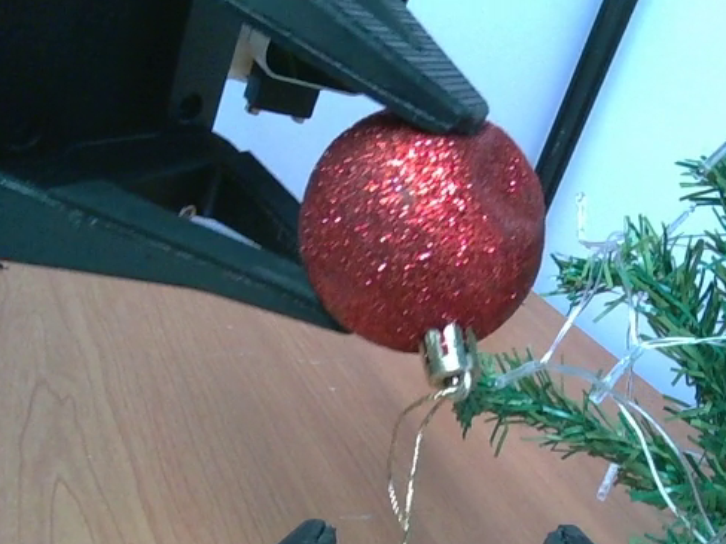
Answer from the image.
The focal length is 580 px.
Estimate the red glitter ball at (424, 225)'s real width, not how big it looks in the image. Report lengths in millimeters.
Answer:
46 mm.
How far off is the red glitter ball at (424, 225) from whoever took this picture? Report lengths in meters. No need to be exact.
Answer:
0.10 m.
